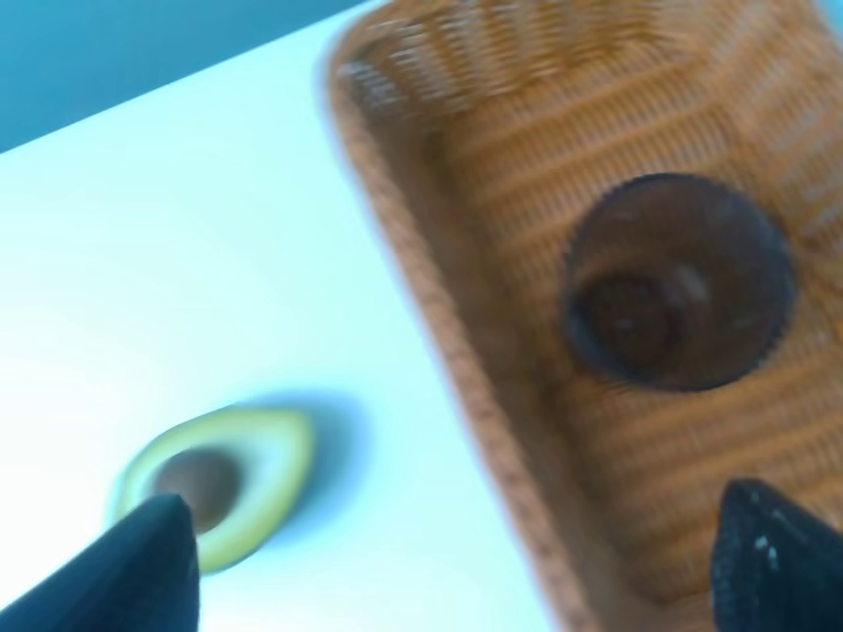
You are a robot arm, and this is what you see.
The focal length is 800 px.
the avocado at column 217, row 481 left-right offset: Left 8.7 centimeters.
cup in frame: Yes.
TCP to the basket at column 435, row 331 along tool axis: 17.7 centimeters.
